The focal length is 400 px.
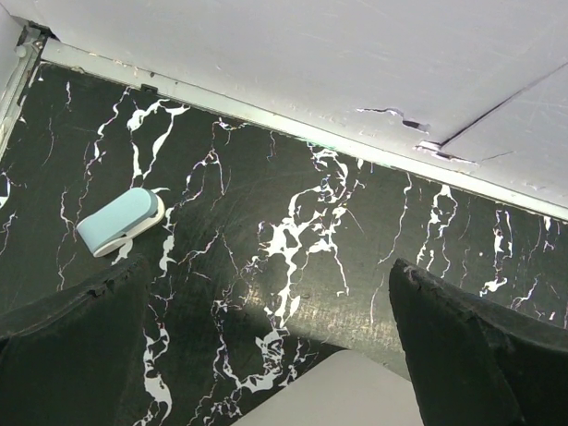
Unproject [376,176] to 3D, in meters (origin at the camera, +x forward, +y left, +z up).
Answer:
(0.363, -0.083, 0.033)

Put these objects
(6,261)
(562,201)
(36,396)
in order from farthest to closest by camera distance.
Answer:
(562,201) → (6,261) → (36,396)

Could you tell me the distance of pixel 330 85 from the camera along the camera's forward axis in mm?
312

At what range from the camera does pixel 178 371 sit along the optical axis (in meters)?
0.312

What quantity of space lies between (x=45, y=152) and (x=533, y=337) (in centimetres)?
35.7

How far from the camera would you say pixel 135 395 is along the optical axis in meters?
0.305

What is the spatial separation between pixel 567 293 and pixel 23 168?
491mm

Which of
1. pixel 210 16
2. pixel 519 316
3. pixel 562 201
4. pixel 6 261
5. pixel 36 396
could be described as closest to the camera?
pixel 36 396

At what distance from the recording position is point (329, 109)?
1.127 ft

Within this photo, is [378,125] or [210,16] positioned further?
[378,125]

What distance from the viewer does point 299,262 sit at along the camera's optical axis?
0.340 m

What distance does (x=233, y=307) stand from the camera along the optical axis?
0.326 metres

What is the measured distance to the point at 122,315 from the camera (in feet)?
0.378

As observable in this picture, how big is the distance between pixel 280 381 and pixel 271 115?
0.231 metres

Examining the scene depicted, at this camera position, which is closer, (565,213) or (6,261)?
(6,261)

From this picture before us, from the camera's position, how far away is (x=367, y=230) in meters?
0.353

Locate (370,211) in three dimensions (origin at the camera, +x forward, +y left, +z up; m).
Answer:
(0.357, -0.077, 0.002)

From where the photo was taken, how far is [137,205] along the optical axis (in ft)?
0.951

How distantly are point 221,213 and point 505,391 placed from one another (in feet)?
0.908

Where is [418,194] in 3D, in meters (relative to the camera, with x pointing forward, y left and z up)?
(0.365, -0.123, 0.017)

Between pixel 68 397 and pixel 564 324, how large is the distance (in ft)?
1.369

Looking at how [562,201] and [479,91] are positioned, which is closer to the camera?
[479,91]

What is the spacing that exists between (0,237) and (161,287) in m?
0.133
